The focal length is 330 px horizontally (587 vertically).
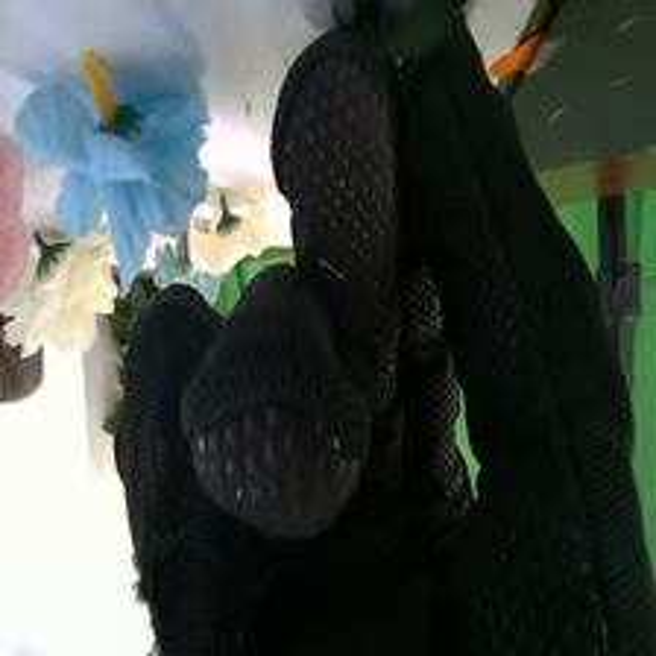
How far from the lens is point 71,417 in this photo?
244.0 centimetres

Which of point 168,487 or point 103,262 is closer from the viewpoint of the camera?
point 168,487

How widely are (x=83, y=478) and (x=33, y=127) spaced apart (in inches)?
119.84

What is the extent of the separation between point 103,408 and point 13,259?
9.658 feet

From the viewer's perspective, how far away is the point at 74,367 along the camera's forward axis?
2431 millimetres

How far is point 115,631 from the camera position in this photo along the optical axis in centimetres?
257.3

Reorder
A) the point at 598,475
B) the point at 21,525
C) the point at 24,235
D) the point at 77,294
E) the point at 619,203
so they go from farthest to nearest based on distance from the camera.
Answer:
the point at 21,525, the point at 619,203, the point at 77,294, the point at 24,235, the point at 598,475

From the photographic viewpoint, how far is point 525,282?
0.200 ft

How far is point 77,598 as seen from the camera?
247.9cm

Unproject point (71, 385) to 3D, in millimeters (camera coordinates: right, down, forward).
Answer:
(-1925, 249, 2433)

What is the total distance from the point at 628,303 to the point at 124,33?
41.1cm

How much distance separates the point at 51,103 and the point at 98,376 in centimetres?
296.2

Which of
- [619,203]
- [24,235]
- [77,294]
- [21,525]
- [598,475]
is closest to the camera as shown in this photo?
[598,475]

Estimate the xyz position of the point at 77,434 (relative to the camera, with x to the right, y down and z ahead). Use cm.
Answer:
(-189.3, 46.0, 244.7)

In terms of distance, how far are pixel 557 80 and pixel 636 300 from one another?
29.8 cm

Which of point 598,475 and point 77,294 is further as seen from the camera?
point 77,294

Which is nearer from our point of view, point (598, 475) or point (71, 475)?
point (598, 475)

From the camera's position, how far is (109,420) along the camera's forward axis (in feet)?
8.425

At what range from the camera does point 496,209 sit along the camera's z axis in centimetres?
6.4

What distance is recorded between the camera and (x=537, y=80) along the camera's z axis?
112 mm

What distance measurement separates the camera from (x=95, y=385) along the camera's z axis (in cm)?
249.2

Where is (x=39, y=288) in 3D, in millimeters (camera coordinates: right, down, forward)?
(-162, -12, 182)
